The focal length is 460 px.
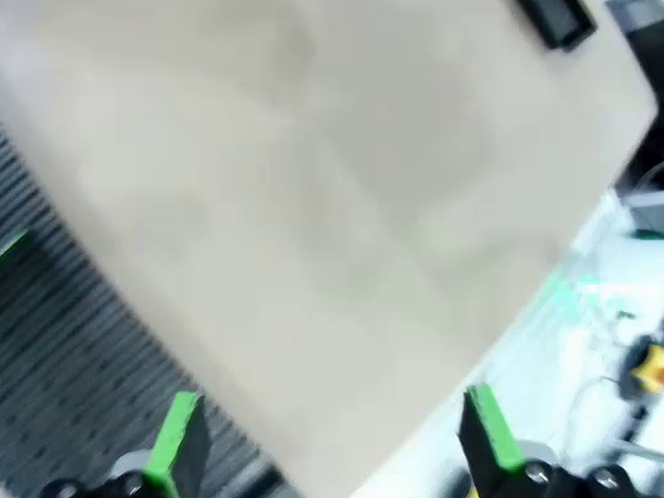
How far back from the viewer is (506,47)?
0.494 m

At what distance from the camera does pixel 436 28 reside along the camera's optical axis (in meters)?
0.449

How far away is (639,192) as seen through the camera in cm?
179.3

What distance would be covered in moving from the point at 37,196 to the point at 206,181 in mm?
130

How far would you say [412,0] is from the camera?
440 millimetres

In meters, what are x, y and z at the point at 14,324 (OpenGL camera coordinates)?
(-0.216, -0.048, -0.256)

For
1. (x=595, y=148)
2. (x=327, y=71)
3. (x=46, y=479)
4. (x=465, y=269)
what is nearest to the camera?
(x=46, y=479)

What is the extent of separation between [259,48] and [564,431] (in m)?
0.780

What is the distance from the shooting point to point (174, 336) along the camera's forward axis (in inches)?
12.75

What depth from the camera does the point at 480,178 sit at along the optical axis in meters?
0.456

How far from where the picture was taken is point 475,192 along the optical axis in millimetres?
452

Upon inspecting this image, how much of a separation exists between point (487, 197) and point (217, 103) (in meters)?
0.284

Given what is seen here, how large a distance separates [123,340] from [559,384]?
706mm

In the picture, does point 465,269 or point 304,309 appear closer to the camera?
point 304,309

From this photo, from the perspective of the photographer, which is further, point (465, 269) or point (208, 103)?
point (465, 269)

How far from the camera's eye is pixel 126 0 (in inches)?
12.65

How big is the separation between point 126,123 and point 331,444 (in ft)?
1.024

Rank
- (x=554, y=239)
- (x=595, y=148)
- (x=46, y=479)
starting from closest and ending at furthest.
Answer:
(x=46, y=479)
(x=554, y=239)
(x=595, y=148)

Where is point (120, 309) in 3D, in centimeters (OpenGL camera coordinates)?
(-14.6, -4.0, -29.0)

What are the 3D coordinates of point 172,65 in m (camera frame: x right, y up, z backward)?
(-0.129, 0.150, -0.336)

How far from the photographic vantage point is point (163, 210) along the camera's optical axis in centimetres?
32.8

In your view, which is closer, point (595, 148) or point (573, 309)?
point (595, 148)

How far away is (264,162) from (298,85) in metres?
0.078
